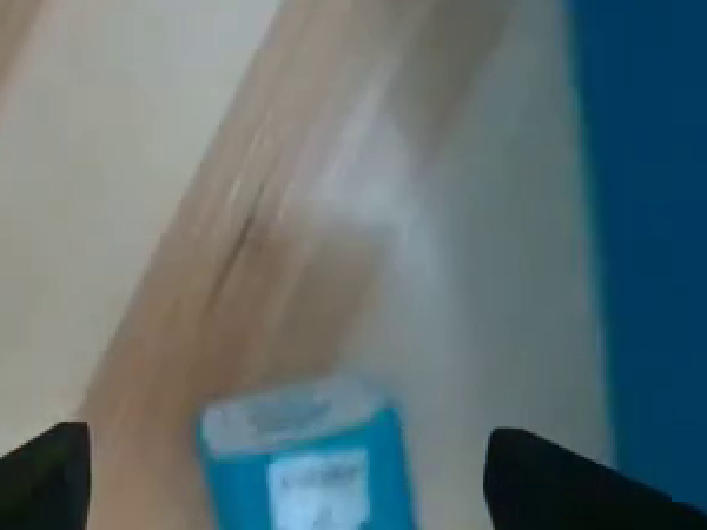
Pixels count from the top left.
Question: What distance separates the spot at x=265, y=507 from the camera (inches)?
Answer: 4.5 inches

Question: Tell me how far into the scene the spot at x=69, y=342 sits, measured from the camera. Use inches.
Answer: 5.1 inches

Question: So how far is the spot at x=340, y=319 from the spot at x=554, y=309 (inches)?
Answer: 1.7 inches

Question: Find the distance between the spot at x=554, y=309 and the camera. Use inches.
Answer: 6.1 inches

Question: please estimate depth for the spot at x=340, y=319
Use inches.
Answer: 5.6 inches

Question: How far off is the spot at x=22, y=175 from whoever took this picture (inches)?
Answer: 4.9 inches

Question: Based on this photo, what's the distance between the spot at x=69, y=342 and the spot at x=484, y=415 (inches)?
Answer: 3.2 inches

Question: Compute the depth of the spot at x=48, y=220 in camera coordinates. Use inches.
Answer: 5.0 inches

